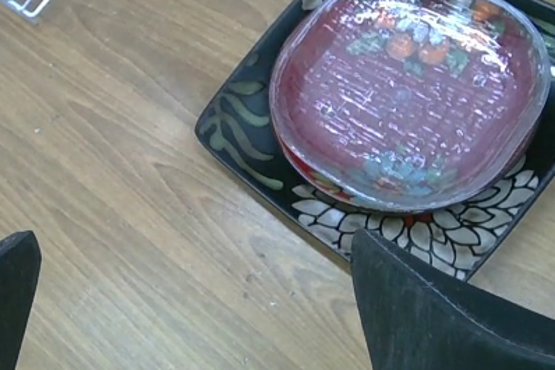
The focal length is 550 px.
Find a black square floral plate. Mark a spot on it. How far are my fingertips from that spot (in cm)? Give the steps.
Where the fingertips would meet: at (191, 244), depth: about 14.9 cm
Black square floral plate: at (456, 238), depth: about 30.1 cm
Forward = object depth - fingertip depth = 30.1 - 14.9 = 15.2 cm
Right of the fingertips: about 14.0 cm
Down from the fingertips: about 1.7 cm
Distance = sqrt(forward^2 + right^2 + down^2) = sqrt(15.2^2 + 14.0^2 + 1.7^2) = 20.7 cm
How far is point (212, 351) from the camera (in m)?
0.340
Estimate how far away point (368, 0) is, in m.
0.350
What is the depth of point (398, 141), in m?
0.319
